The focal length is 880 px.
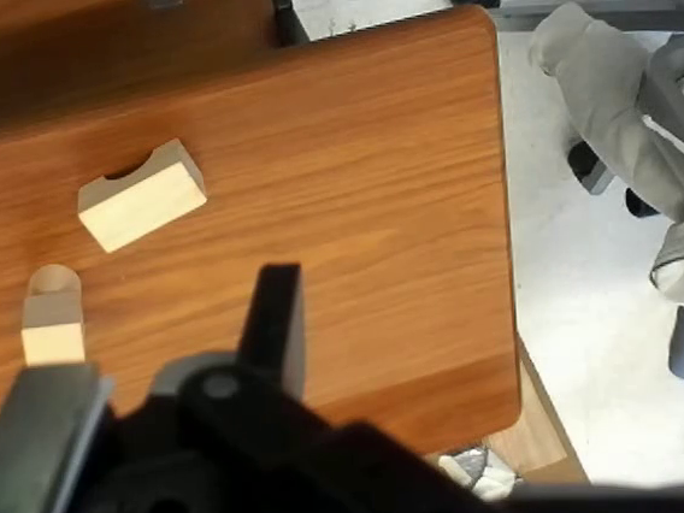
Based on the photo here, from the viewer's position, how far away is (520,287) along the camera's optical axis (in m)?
1.551

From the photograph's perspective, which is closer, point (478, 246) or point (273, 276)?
point (273, 276)

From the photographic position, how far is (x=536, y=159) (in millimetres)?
1393

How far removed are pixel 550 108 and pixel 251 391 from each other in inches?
50.97

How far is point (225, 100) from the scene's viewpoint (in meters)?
0.475

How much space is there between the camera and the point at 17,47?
3.583 feet

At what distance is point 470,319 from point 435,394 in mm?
69

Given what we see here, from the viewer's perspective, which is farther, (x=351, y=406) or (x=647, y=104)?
(x=647, y=104)

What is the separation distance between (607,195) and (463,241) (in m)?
0.977

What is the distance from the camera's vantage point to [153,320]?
0.550 m

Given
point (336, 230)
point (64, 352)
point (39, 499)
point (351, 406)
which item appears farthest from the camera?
point (351, 406)

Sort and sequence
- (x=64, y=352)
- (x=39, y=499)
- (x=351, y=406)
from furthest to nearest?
1. (x=351, y=406)
2. (x=64, y=352)
3. (x=39, y=499)

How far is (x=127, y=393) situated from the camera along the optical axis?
1.897 ft

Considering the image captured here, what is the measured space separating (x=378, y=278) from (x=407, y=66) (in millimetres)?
145

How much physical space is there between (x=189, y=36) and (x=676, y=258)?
0.668 metres

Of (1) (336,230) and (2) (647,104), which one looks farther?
(2) (647,104)

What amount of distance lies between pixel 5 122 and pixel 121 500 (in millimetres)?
399

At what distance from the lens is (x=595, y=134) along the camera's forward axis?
93.1 cm

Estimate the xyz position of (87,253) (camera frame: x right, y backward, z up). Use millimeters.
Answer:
(-143, -512, 2)

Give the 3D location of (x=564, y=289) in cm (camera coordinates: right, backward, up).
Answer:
(40.0, -157.3, -5.9)

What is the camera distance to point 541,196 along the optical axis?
1.441 m

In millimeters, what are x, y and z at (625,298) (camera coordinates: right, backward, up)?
(525, -1613, -77)

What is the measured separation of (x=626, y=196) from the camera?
1.423 m
